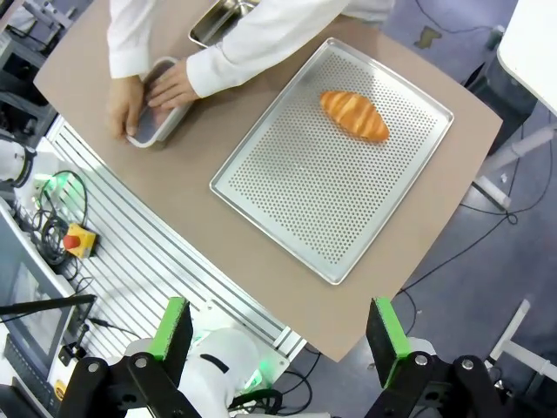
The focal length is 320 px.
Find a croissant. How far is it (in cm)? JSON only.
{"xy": [352, 111], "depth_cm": 52.9}
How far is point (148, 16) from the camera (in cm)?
46.4
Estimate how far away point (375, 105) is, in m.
0.574
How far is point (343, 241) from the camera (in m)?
0.560
